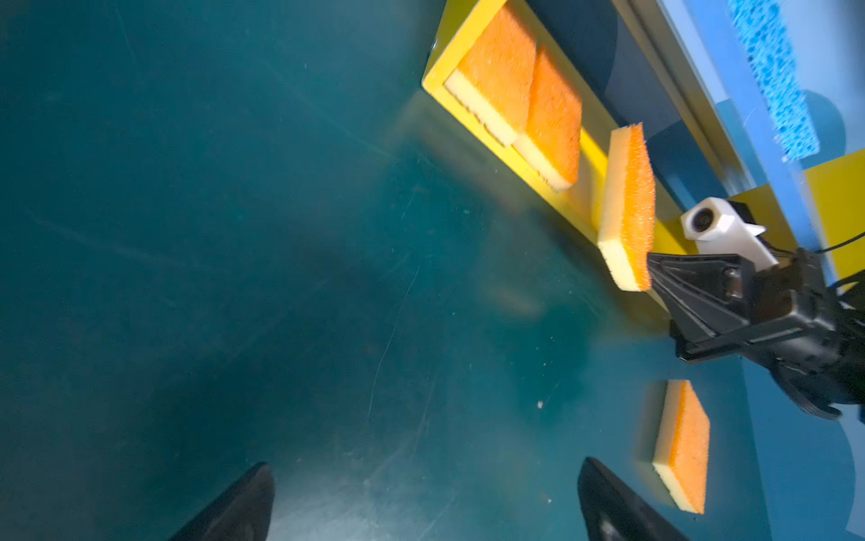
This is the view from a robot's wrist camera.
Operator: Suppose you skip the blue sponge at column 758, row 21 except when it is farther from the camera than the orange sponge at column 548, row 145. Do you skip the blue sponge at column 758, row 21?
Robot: Yes.
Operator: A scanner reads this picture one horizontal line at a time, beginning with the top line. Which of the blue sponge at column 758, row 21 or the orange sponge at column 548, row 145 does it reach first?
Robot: The blue sponge.
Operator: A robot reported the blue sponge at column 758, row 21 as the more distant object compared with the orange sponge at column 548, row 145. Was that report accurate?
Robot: No.
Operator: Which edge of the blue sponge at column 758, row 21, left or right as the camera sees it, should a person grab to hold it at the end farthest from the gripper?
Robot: Right.
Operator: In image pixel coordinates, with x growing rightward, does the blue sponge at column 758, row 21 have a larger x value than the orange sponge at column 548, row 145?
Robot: Yes.
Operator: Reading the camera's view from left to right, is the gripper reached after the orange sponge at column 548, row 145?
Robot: No.
